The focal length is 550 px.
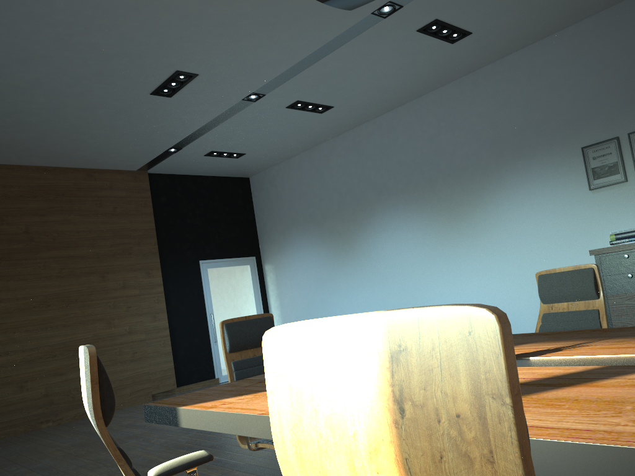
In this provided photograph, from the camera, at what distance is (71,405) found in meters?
7.81

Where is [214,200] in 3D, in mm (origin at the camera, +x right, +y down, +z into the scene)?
(-1876, -1150, 10043)

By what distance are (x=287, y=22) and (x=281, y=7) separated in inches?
10.6

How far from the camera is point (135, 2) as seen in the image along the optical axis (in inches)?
172

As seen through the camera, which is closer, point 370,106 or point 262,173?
point 370,106

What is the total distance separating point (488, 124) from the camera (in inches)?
270

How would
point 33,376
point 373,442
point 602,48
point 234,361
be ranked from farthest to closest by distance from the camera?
point 33,376 → point 602,48 → point 234,361 → point 373,442

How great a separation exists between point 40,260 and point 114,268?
1.06m

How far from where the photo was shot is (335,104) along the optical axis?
24.2 feet

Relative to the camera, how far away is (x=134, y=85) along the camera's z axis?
231 inches

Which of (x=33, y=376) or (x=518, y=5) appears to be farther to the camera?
(x=33, y=376)

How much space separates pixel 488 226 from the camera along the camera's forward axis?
6944mm

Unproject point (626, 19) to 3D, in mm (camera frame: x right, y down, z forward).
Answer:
(3173, -2504, 5639)

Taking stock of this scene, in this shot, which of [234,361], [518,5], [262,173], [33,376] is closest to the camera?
[234,361]

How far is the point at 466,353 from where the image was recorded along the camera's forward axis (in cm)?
56

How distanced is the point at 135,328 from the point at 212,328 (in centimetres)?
143

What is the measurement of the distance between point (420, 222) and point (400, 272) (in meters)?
0.81

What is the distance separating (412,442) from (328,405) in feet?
0.45

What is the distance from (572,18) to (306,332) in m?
6.43

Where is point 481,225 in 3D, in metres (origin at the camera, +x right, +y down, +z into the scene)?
(2.10, -0.49, 7.02)

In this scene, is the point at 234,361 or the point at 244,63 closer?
the point at 234,361

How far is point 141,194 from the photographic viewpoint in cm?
901

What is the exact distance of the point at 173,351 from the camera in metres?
9.06
